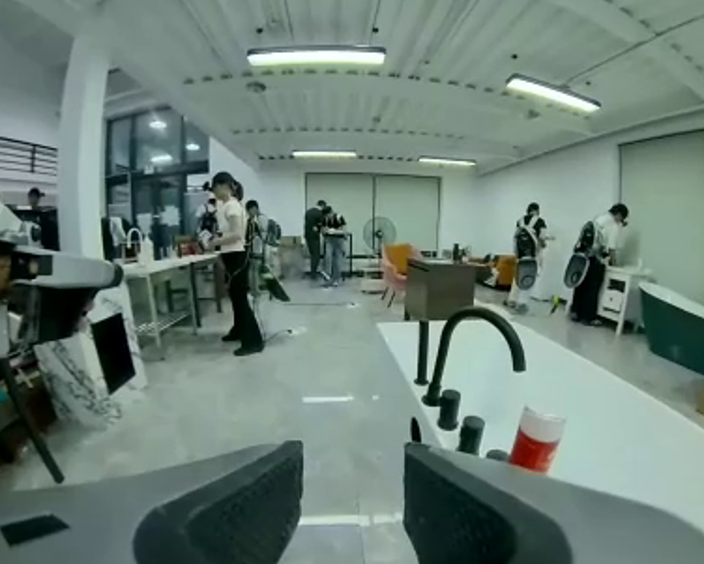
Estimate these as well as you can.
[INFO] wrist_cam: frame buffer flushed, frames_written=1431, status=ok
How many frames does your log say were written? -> The log says 1431 frames were written.
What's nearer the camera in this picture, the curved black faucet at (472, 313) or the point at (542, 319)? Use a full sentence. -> Between the curved black faucet at (472, 313) and the point at (542, 319), the one more in the foreground is the curved black faucet at (472, 313).
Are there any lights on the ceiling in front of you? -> Yes, there are several long lights on the ceiling.
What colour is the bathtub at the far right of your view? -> The bathtub at the far right is dark green.
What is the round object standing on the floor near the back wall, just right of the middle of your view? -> A large fan.
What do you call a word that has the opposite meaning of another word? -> A word with the opposite meaning is called an antonym.
